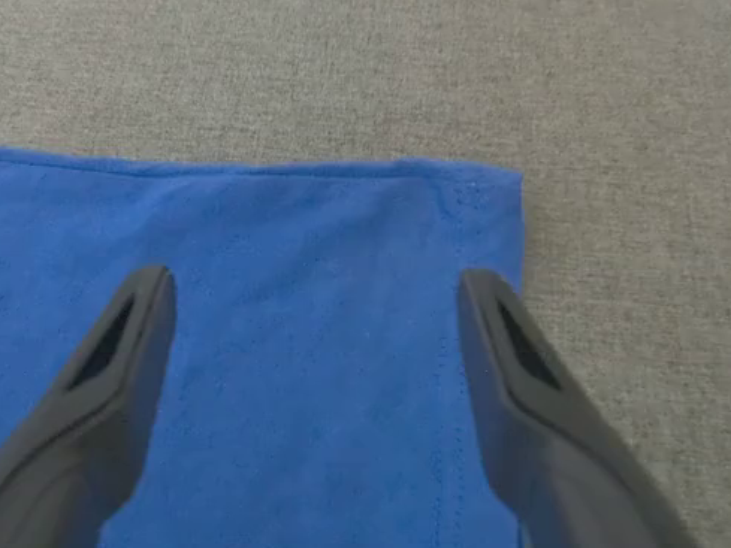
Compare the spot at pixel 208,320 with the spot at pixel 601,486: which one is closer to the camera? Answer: The spot at pixel 601,486
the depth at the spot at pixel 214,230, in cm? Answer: Approximately 20.9 cm
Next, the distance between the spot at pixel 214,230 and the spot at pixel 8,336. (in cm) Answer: Approximately 6.2 cm
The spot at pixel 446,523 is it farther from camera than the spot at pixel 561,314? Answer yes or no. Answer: No
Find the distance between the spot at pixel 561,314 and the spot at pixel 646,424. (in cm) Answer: Approximately 3.4 cm
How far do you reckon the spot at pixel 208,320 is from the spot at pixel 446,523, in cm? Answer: Approximately 7.7 cm
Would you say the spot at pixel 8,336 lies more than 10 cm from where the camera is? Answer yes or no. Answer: Yes
